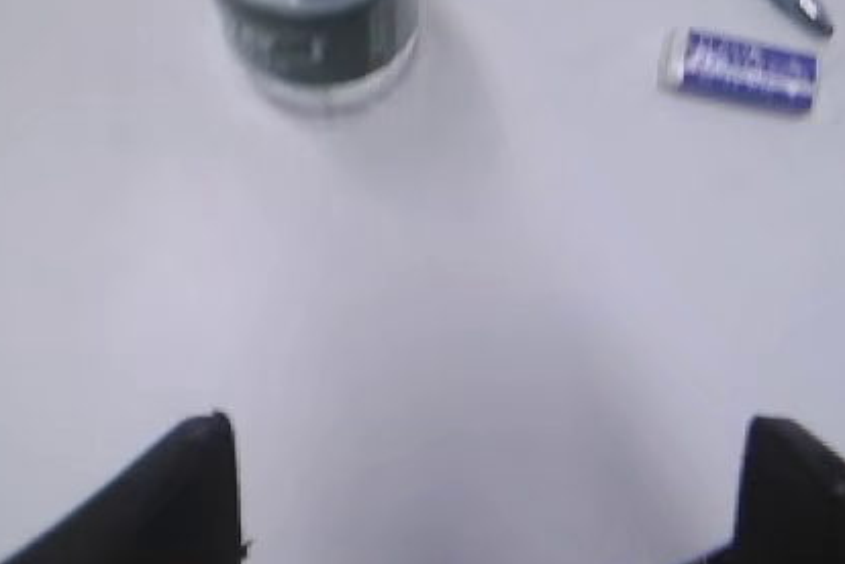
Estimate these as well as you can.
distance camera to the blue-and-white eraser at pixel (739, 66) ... 0.324 metres.
